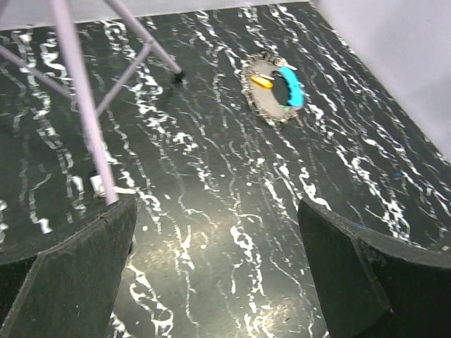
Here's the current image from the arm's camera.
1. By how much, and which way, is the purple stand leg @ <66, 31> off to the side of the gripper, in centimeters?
13.7 left
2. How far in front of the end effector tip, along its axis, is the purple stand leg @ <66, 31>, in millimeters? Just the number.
173
